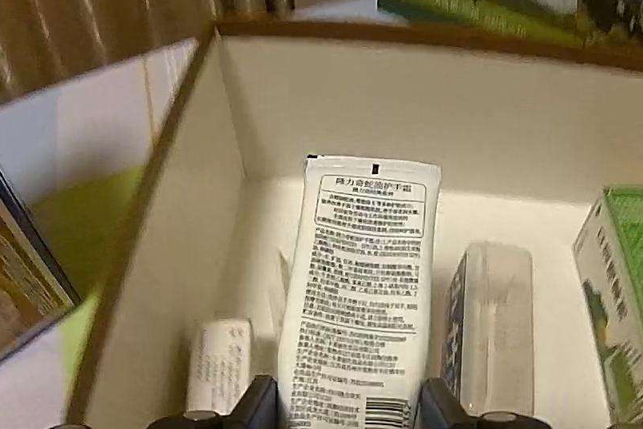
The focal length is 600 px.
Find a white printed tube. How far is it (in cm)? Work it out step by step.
Location: (355, 320)
Endpoints: (278, 351), (425, 361)
Size in the image = sqrt((425 - 278)^2 + (361 - 351)^2) = 147 px
Real size ≈ 4.1 cm
Distance = focal length * real size / size in the image = 600 * 4.1 / 147 = 16.7 cm
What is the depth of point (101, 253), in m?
0.324
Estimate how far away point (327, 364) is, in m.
0.160
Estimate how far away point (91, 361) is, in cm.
17.2
